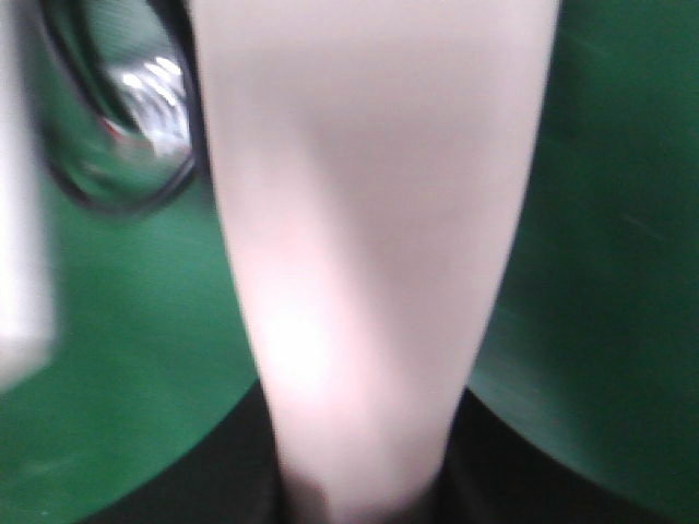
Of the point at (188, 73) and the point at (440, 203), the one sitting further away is the point at (188, 73).
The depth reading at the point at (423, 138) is seven centimetres.
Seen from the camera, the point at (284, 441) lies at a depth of eight centimetres.
